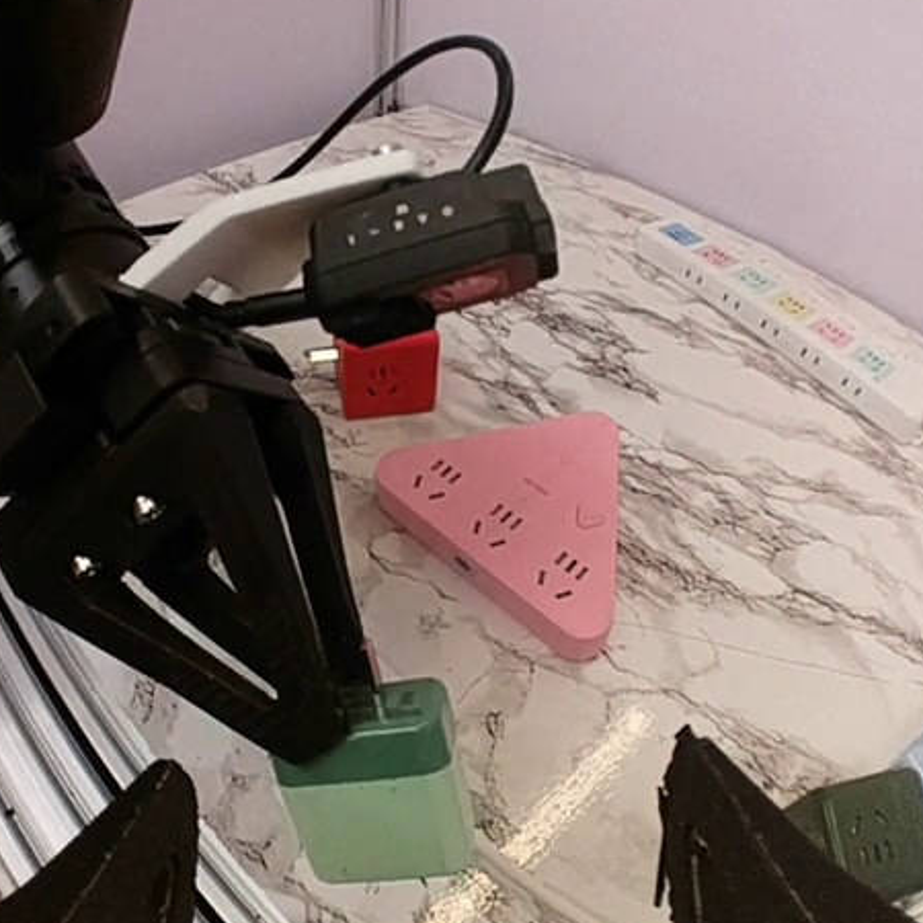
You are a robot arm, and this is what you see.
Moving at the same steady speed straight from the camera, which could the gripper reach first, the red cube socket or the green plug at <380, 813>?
the green plug

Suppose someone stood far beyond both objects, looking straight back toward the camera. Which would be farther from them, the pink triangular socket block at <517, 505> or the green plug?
the green plug

